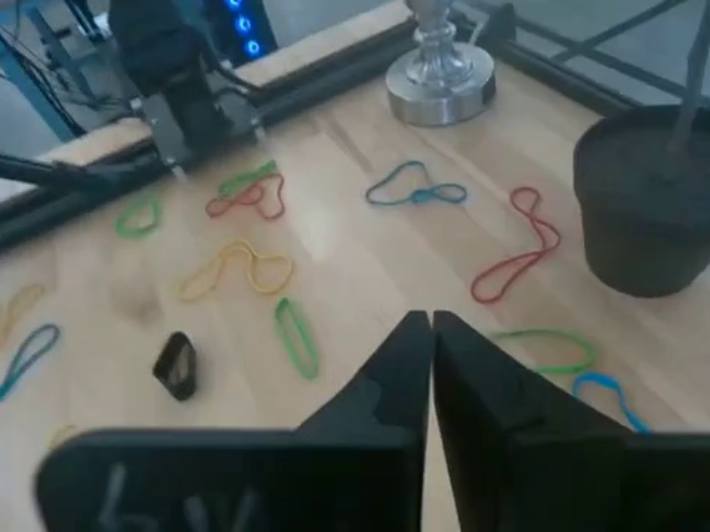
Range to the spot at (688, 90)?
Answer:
26.4cm
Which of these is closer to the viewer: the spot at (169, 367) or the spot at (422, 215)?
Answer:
the spot at (169, 367)
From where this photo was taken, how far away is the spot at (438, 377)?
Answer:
9.1cm
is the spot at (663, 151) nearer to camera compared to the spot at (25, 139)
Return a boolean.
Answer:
true
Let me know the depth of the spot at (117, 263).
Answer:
50.9cm
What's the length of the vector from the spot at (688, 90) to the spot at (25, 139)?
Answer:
257.9cm
